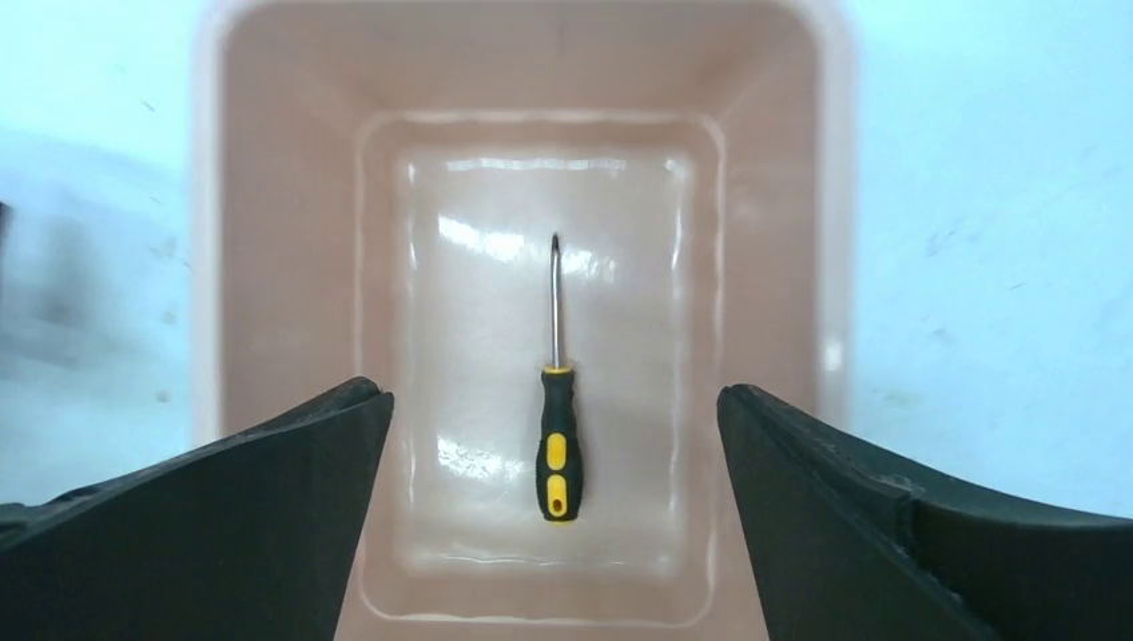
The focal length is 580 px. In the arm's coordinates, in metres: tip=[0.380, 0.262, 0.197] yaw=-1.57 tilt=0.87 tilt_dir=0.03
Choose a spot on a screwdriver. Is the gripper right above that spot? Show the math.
Screwdriver: pixel (560, 453)
Going straight down, the gripper lands at: (566, 350)
Gap right in the picture ≈ -0.002 m
Gap up in the picture ≈ -0.053 m
Picture right, in the arm's axes = (cos(yaw), sin(yaw)) = (cos(-1.57), sin(-1.57)) = (0.001, -1.000)
Picture up, in the arm's axes = (-sin(yaw), cos(yaw)) = (1.000, 0.001)
Move = gap right * picture right + gap up * picture up = -0.002 * (0.001, -1.000) + (-0.053) * (1.000, 0.001) = (-0.053, 0.002) m
Target = tip + move = (0.380, 0.262) + (-0.053, 0.002) = (0.327, 0.264) m
Length of the move = sqrt((-0.053)^2 + 0.002^2) = 0.053 m
Lined up (within 0.02 m)? 0.053 >= 0.02, so no
